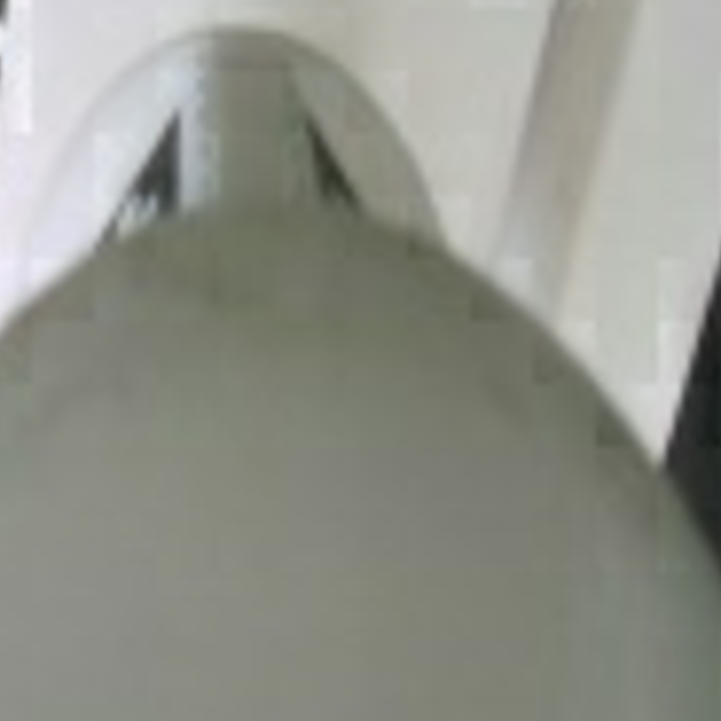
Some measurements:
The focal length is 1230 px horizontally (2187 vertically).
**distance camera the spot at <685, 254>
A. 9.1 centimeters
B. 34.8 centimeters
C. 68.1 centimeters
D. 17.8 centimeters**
D

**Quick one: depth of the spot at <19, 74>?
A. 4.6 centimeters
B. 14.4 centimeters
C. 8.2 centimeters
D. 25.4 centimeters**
B

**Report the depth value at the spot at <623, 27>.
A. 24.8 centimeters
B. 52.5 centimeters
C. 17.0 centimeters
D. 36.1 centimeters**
C

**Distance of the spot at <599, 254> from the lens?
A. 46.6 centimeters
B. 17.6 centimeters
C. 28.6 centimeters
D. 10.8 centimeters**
B

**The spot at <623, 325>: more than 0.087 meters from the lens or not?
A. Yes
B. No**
A

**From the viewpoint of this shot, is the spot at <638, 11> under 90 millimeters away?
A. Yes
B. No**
B

